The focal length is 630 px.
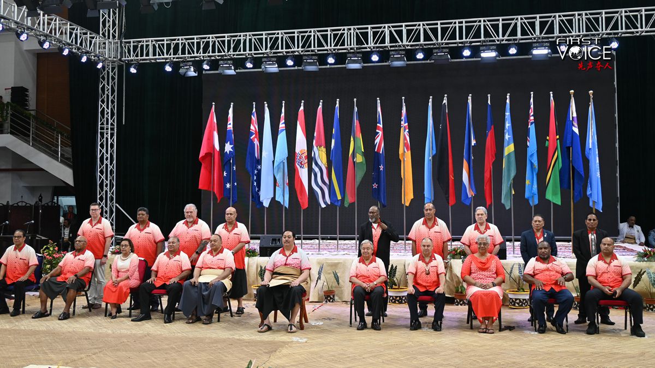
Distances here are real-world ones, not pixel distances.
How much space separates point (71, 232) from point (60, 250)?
1835 mm

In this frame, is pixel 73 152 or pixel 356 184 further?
pixel 73 152

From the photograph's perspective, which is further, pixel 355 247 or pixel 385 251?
pixel 355 247

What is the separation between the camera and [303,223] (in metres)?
15.4

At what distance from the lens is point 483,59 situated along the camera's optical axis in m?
12.3

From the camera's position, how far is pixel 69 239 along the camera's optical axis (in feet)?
52.7

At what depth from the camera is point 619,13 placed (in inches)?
452

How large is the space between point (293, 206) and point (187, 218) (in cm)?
624

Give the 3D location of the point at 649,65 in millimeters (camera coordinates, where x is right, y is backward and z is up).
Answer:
(7259, -14133, 2684)

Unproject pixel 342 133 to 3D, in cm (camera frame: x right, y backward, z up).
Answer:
(36, -1519, 122)

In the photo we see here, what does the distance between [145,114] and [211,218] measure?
4966mm

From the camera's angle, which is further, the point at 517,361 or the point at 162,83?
the point at 162,83

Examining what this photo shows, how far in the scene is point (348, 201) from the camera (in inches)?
467

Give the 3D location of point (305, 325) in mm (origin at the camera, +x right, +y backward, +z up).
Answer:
(-282, -8195, -1849)

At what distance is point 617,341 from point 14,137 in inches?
637

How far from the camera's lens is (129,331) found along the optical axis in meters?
7.79

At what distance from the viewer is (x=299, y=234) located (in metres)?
15.4

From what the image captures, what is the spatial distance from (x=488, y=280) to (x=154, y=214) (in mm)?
11304

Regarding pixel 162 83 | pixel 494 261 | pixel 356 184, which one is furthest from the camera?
pixel 162 83

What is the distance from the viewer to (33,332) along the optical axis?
25.3 feet

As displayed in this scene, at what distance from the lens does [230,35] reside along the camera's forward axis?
1333 cm

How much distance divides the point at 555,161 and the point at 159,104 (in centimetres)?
1069

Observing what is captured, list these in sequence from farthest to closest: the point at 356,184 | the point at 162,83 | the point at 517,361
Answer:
1. the point at 162,83
2. the point at 356,184
3. the point at 517,361
